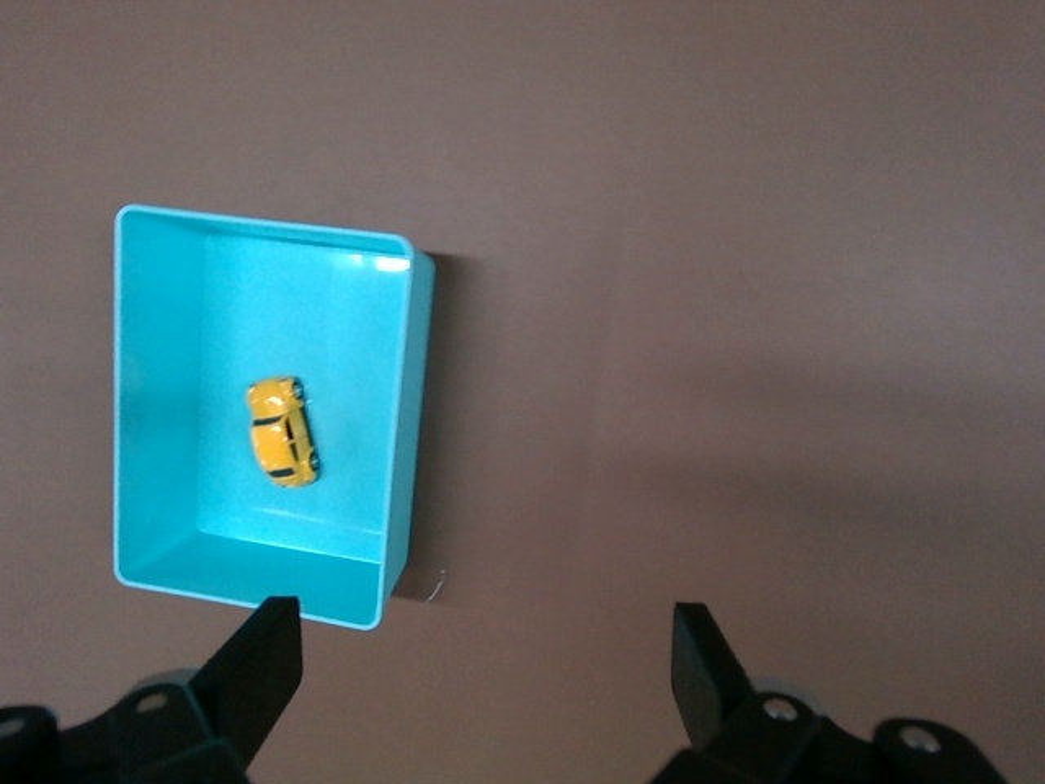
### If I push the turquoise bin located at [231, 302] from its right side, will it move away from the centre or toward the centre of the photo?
away from the centre

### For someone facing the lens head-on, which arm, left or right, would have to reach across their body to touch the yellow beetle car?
left

